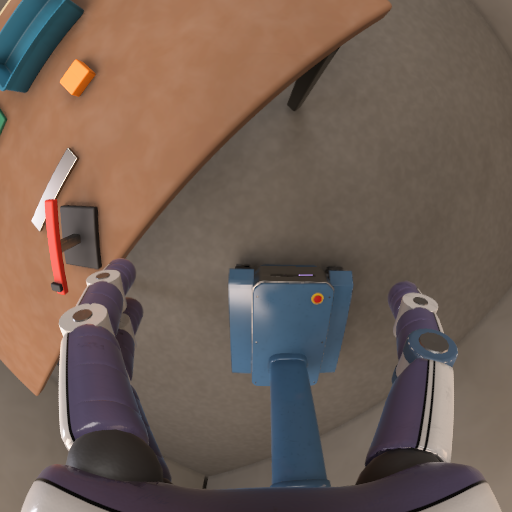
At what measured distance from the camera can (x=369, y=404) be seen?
1.567m

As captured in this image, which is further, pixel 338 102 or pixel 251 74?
pixel 338 102

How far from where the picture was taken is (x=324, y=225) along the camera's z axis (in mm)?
1146

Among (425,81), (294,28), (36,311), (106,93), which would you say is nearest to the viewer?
(294,28)

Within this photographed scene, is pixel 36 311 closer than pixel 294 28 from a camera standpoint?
No

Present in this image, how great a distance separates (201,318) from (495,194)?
187.3 centimetres

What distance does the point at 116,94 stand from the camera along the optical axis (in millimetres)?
280

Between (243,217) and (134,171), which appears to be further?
(243,217)

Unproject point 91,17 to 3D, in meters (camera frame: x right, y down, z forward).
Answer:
(-0.267, -0.387, 0.227)

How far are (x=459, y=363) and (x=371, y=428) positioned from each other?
2.522 feet

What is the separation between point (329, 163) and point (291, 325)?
0.710 metres

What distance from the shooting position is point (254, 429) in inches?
65.77

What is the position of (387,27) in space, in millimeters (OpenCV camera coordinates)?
(644, -1119, 793)

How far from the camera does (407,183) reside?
106.1 cm

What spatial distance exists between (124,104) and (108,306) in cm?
33.6

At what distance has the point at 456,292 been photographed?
1249mm

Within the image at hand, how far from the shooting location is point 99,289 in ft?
0.281

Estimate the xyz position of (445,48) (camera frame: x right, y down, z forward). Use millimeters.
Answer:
(1010, -1106, 787)

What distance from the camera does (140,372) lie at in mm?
1501

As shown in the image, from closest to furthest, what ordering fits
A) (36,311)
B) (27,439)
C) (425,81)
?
(36,311), (425,81), (27,439)

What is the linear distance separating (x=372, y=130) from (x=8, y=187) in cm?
128.0

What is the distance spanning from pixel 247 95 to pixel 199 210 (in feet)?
2.915

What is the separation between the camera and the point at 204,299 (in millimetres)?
1289
